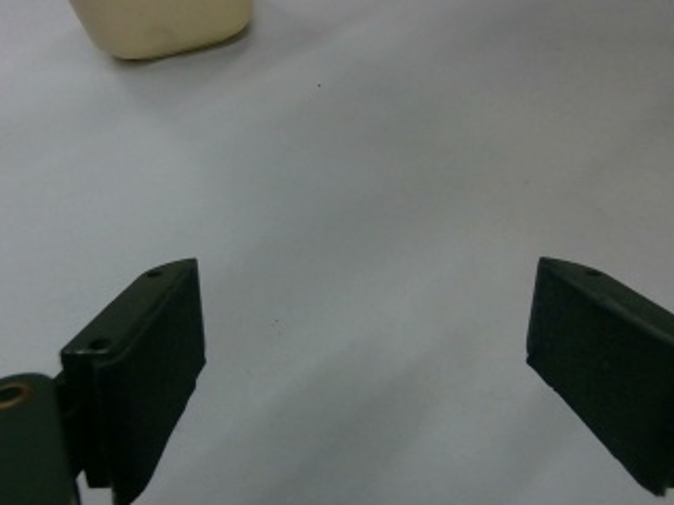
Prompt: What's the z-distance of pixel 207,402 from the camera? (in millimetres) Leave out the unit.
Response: 141

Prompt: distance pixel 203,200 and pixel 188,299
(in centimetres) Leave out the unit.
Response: 10.7

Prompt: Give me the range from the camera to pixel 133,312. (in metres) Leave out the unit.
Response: 0.074

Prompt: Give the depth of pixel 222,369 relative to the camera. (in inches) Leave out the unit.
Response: 5.8

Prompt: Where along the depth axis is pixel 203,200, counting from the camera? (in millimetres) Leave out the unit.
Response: 187

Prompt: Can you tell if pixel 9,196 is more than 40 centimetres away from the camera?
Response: No

